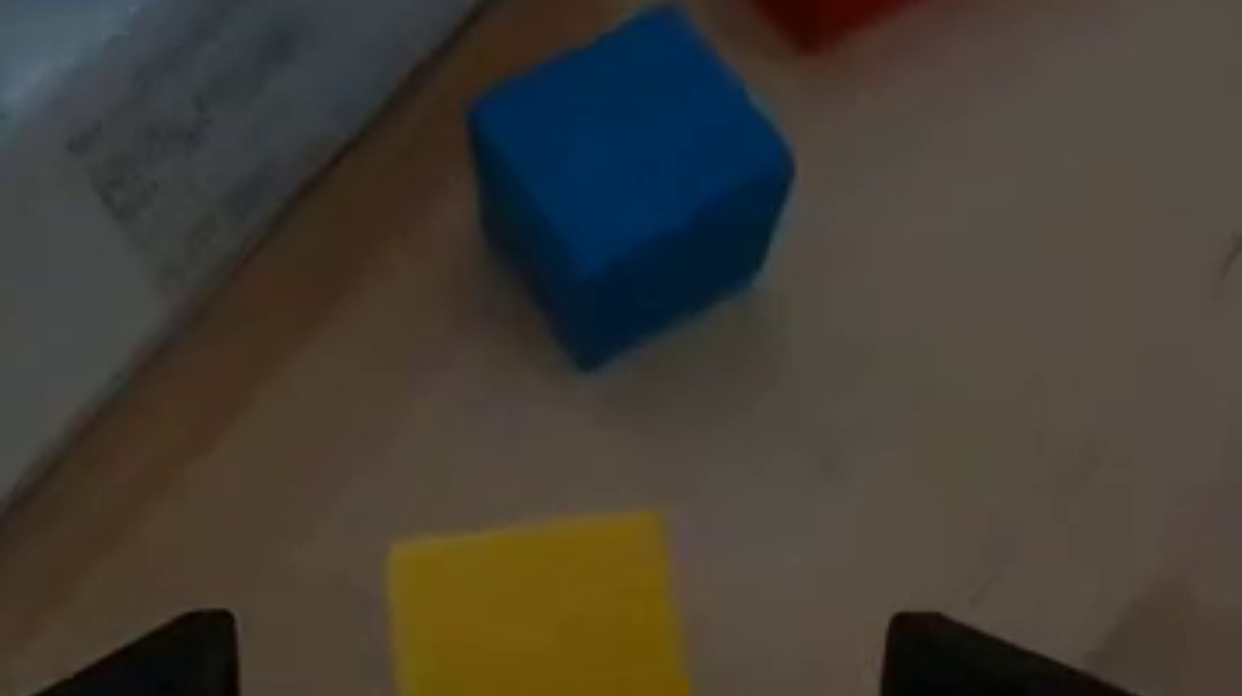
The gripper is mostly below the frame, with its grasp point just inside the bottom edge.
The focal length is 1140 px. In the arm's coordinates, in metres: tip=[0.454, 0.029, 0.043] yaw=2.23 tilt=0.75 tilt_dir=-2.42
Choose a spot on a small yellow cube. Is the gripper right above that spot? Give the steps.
Small yellow cube: at (540, 662)
Where the gripper would land: (578, 691)
Gap right in the image ≈ -0.004 m
Gap up in the image ≈ 0.003 m
Image right, in the arm's axes = (cos(yaw), sin(yaw)) = (cos(2.23), sin(2.23)) = (-0.612, 0.790)
Image up, in the arm's axes = (-sin(yaw), cos(yaw)) = (-0.790, -0.612)
Move = gap right × image right + gap up × image up = -0.004 × (-0.612, 0.790) + 0.003 × (-0.790, -0.612) = (0.000, -0.005) m
Goal = tip + move = (0.454, 0.029) + (0.000, -0.005) = (0.454, 0.024) m
Length of the move = √(0.000² + (-0.005)²) = 0.005 m
Lined up (within 0.02 m)? 0.005 < 0.02, so yes
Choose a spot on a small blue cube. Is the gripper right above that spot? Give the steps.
Small blue cube: at (631, 180)
Where the gripper would land: (578, 691)
Gap right in the image ≈ 0.009 m
Gap up in the image ≈ 0.060 m
Image right, in the arm's axes = (cos(yaw), sin(yaw)) = (cos(2.23), sin(2.23)) = (-0.612, 0.790)
Image up, in the arm's axes = (-sin(yaw), cos(yaw)) = (-0.790, -0.612)
Move = gap right × image right + gap up × image up = 0.009 × (-0.612, 0.790) + 0.060 × (-0.790, -0.612) = (-0.053, -0.030) m
Goal = tip + move = (0.454, 0.029) + (-0.053, -0.030) = (0.401, -0.001) m
Length of the move = √((-0.053)² + (-0.030)²) = 0.061 m
Lined up (within 0.02 m)? 0.061 ≥ 0.02, so no
